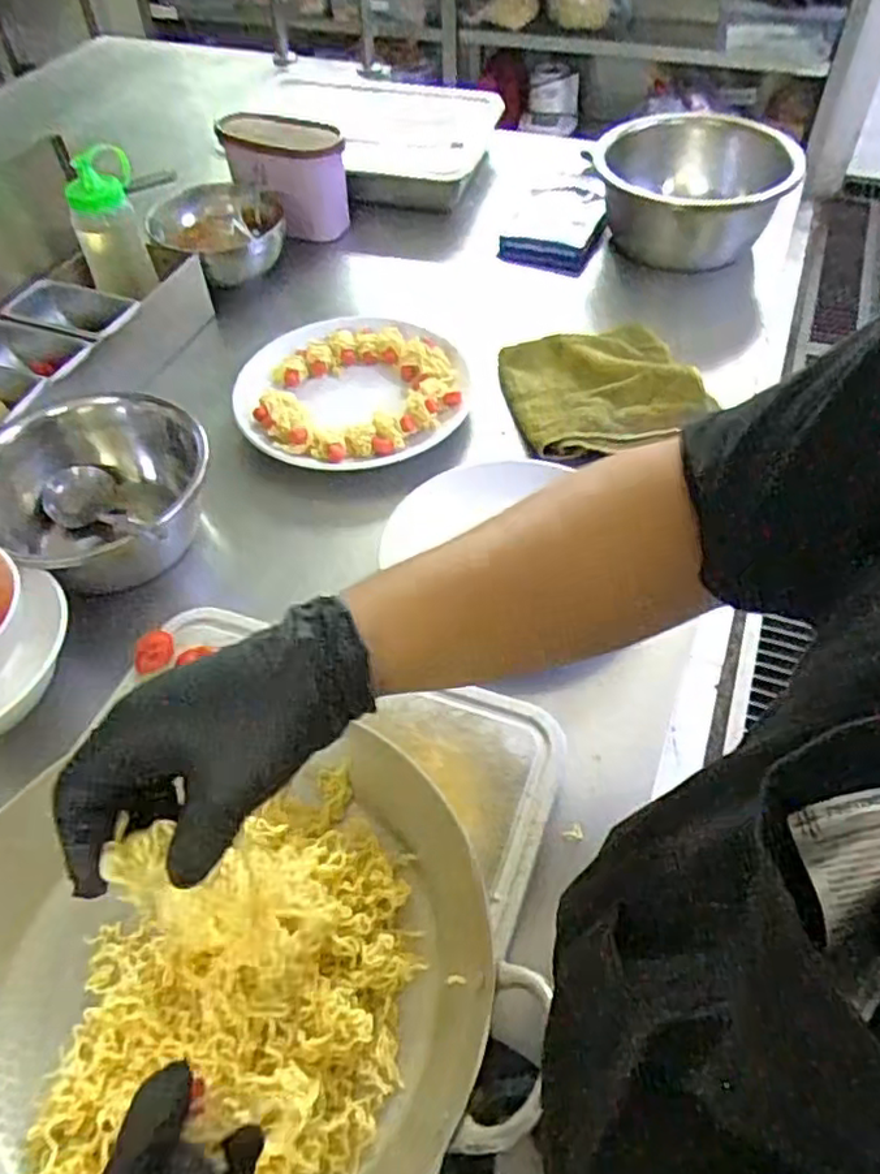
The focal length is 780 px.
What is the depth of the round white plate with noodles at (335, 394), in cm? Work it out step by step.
Edge pixels: (231, 394), (469, 394)
Physical span ≈ 26.2 cm
Apparent span = 469 − 231 = 238 px
Distance from the camera = focal length × physical span / apparent span = 780 × 26.2 / 238 = 85.9 cm
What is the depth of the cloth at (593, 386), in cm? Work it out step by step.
Edge pixels: (511, 417), (694, 368)
Physical span ≈ 20.5 cm
Apparent span = √((694 − 511)² + (417 − 368)²) = 189 px
Distance from the camera = focal length × physical span / apparent span = 780 × 20.5 / 189 = 84.6 cm
